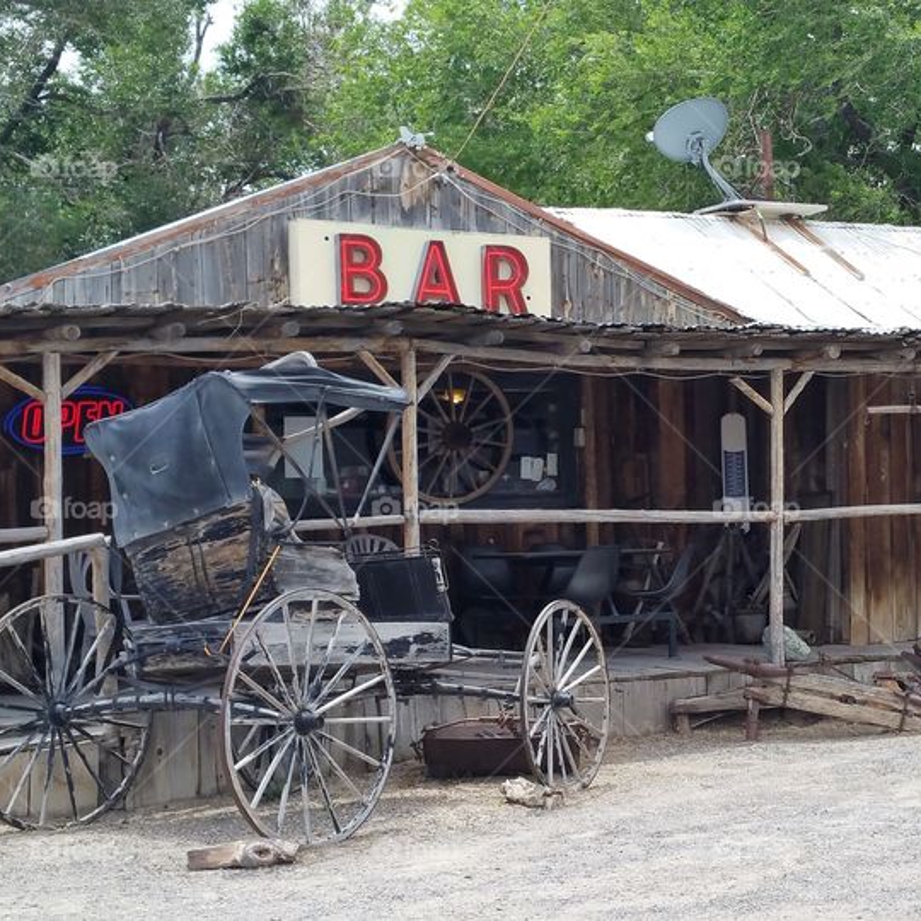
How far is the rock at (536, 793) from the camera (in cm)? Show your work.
Opposite edges: (500, 787), (563, 801)
Real span ≈ 34.9 cm
Span in the image = sqrt((563 - 500)^2 + (801 - 787)^2) = 65 px
Focal length ≈ 1870 px
Distance = focal length * real span / span in the image = 1870 * 34.9 / 65 = 1004.0 cm
